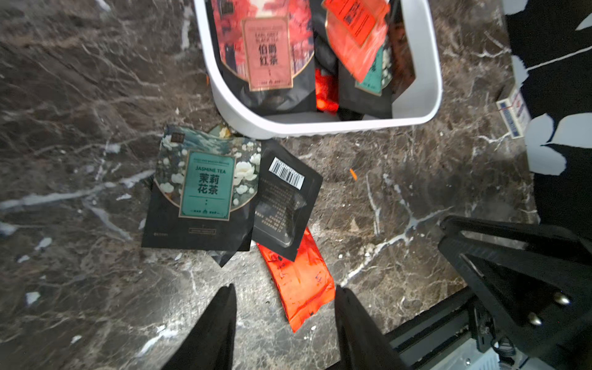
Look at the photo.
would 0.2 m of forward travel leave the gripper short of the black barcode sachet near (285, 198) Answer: No.
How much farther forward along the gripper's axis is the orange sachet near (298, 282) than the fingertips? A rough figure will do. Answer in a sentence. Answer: The approach-axis offset between the TCP and the orange sachet near (298, 282) is 0.07 m.
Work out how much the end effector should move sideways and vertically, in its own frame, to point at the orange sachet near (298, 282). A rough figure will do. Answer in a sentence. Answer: The sideways and vertical offset from the gripper's axis to the orange sachet near (298, 282) is 0.01 m to the right and 0.08 m down.
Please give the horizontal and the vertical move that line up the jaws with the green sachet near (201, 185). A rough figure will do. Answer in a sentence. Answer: The in-plane displacement between the gripper axis and the green sachet near (201, 185) amounts to 0.07 m to the left and 0.01 m up.
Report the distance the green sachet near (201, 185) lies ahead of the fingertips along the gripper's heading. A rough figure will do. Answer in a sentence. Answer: Ignoring sideways offset, the green sachet near (201, 185) is ahead of the fingertips along the gripper's pointing direction by 0.08 m.
